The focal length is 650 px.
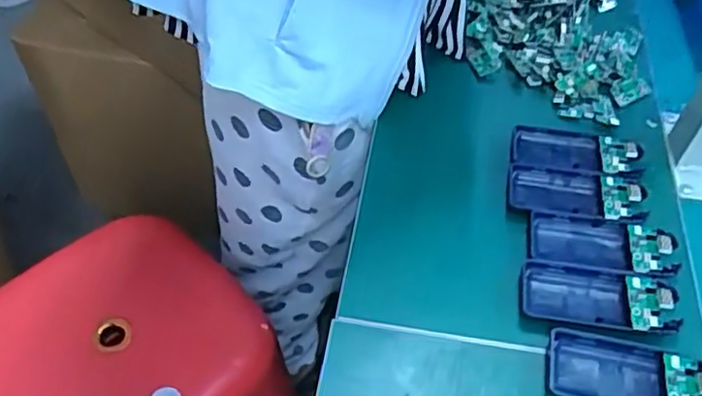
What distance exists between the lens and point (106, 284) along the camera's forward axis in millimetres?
764

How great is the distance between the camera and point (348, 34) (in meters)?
0.490

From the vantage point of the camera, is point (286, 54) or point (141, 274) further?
point (141, 274)

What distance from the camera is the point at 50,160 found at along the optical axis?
2.041m

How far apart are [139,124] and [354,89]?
2.465ft

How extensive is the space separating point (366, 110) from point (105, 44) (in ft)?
2.164

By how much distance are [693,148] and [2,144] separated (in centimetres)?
204.3

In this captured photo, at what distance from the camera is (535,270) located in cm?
46.4

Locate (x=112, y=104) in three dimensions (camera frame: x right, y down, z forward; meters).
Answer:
(-0.428, -0.168, 1.175)

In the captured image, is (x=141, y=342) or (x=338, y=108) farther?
(x=141, y=342)

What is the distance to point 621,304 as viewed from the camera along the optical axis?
0.451 meters

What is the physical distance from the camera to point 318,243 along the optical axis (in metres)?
0.788

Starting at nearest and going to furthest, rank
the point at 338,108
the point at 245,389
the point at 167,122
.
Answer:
the point at 338,108 → the point at 245,389 → the point at 167,122

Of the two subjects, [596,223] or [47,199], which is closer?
[596,223]

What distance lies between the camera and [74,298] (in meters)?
0.746

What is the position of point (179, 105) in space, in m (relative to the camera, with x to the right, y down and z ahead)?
(-0.291, -0.157, 1.110)

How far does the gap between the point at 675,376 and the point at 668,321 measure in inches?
1.64

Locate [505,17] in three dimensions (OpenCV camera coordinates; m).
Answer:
(0.154, -0.179, 0.651)

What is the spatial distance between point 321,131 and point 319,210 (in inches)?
5.41

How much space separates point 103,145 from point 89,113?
0.274 feet

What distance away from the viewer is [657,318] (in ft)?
1.426

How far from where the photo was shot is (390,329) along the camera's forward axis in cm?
44.0

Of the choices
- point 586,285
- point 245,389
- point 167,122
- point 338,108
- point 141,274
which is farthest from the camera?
point 167,122
